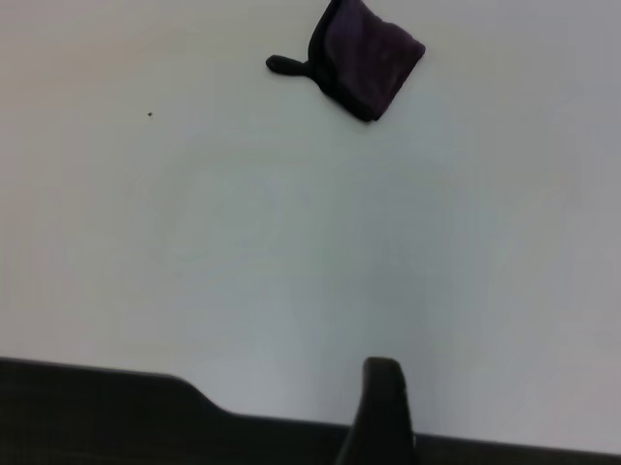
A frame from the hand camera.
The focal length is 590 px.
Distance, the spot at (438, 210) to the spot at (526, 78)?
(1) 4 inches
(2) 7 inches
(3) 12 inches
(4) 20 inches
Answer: (2) 7 inches
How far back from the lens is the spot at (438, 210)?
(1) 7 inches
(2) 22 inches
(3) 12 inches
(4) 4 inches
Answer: (2) 22 inches
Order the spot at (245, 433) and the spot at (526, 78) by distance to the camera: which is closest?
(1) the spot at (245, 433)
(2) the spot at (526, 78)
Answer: (1) the spot at (245, 433)
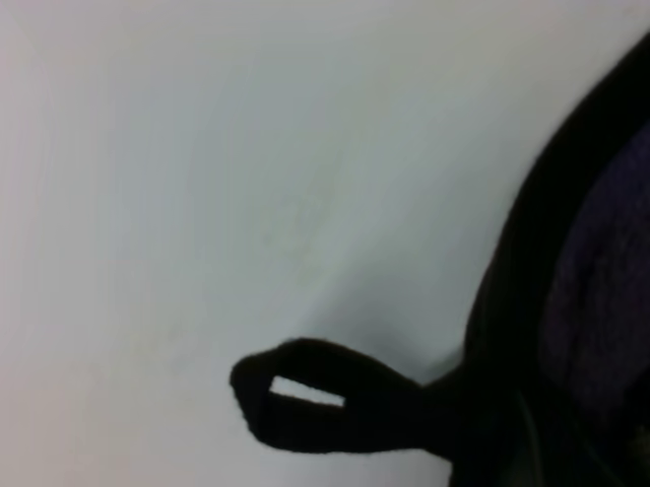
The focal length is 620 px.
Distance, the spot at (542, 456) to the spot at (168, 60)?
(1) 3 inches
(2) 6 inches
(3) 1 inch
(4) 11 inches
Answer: (2) 6 inches
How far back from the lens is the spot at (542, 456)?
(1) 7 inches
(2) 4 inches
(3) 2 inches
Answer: (2) 4 inches
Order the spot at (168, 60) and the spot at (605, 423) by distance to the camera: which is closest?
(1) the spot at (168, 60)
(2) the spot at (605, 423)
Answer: (2) the spot at (605, 423)
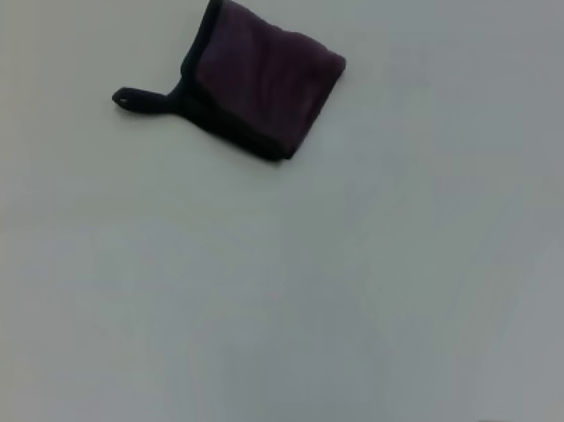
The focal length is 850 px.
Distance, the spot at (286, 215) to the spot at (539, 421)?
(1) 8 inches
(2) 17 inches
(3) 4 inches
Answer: (1) 8 inches
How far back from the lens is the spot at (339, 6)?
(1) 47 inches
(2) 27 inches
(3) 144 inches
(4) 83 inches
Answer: (2) 27 inches
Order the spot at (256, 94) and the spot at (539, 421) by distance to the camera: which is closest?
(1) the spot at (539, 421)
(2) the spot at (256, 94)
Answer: (1) the spot at (539, 421)
